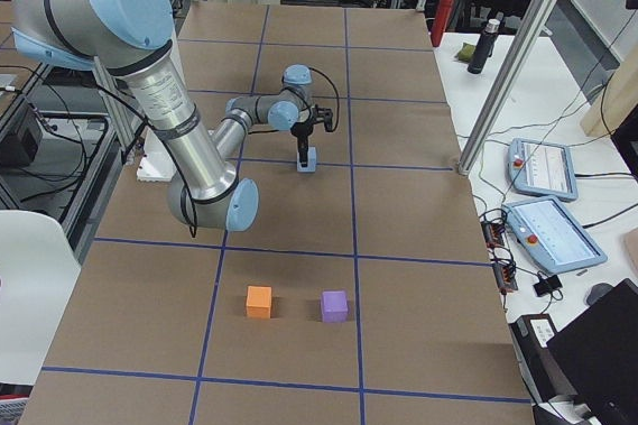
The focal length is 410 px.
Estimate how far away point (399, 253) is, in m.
1.24
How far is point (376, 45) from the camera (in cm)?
195.8
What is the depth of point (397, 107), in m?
1.66
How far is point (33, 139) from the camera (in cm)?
251.2
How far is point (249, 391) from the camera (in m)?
1.00
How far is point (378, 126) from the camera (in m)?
1.59
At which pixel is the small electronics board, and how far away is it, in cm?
(502, 261), 129.8 cm
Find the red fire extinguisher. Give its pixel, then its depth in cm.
(442, 17), 199.3 cm
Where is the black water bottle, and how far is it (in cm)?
(484, 48), 190.8 cm
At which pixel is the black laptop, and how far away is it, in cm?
(598, 352), 86.6 cm
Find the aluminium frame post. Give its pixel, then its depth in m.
(535, 20), 1.020 m
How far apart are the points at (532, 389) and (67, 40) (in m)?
1.29
